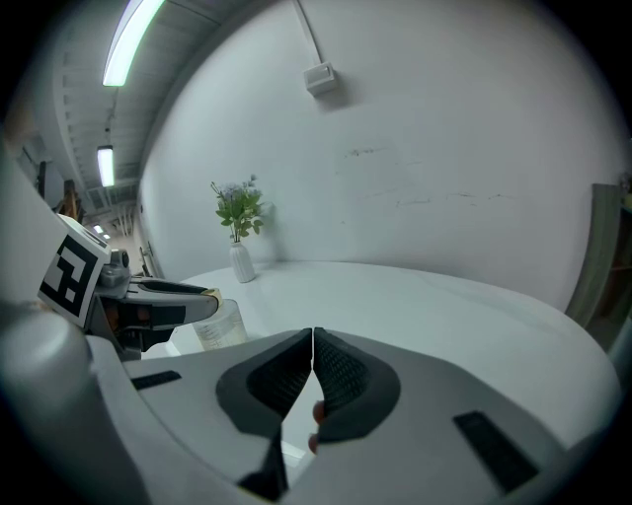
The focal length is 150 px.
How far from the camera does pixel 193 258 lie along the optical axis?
1005 millimetres

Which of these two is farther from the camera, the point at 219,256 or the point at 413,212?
the point at 219,256

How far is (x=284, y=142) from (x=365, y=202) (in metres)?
0.322

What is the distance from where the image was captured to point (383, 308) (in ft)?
0.768

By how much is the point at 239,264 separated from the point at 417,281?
459mm

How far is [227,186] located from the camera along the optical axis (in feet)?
1.159

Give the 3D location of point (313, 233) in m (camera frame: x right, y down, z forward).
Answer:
(-0.007, -0.068, 0.473)

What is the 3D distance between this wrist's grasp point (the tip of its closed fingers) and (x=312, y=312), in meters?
0.163

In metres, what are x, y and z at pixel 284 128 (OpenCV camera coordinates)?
(-0.099, -0.404, 0.390)

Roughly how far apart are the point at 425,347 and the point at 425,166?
38.0cm

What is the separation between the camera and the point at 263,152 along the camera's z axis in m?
0.449

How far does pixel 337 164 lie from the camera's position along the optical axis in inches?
14.61

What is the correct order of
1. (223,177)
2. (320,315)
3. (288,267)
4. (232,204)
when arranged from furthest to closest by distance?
1. (223,177)
2. (288,267)
3. (232,204)
4. (320,315)

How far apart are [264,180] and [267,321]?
18.24 inches

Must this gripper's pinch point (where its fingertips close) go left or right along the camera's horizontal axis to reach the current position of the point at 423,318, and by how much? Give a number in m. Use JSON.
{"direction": "right", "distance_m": 0.172}

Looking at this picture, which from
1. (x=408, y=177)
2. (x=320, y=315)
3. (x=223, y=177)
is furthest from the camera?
(x=223, y=177)

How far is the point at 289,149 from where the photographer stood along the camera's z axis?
0.409 m

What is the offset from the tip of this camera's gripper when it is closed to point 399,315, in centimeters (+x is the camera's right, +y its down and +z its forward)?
(14.0, 4.4, 10.3)

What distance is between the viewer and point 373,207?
1.215 feet

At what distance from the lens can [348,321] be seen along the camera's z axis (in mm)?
223

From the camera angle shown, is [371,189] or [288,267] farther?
[288,267]

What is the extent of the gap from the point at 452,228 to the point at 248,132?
0.736 meters

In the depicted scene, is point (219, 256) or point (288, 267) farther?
point (219, 256)

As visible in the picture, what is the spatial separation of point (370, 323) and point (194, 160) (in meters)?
1.115

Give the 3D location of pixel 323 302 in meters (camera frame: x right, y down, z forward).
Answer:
(0.015, 0.094, 0.284)

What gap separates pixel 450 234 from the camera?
0.301m

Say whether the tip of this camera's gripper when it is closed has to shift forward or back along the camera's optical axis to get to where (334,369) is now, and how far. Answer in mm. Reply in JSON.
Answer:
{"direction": "back", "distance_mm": 27}
